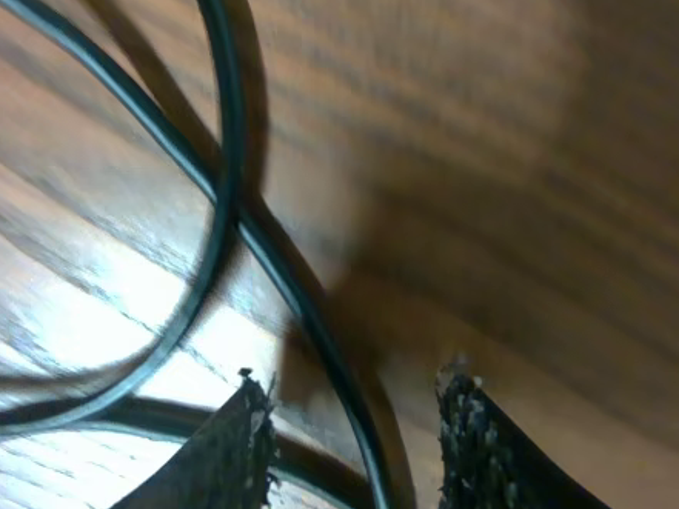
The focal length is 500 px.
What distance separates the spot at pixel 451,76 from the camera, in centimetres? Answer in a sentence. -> The spot at pixel 451,76 lies at roughly 9.5 centimetres from the camera.
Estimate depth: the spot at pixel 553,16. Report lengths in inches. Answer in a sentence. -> From where the picture was taken, the spot at pixel 553,16 is about 3.6 inches away.
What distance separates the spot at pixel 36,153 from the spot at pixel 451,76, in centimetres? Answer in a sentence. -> The 3D distance between the spot at pixel 36,153 and the spot at pixel 451,76 comes to 8.3 centimetres.
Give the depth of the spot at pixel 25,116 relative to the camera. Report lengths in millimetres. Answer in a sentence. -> The spot at pixel 25,116 lies at roughly 98 millimetres from the camera.
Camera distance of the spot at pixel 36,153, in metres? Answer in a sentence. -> Measured from the camera, the spot at pixel 36,153 is 0.099 metres away.
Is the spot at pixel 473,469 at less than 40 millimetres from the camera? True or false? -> False.
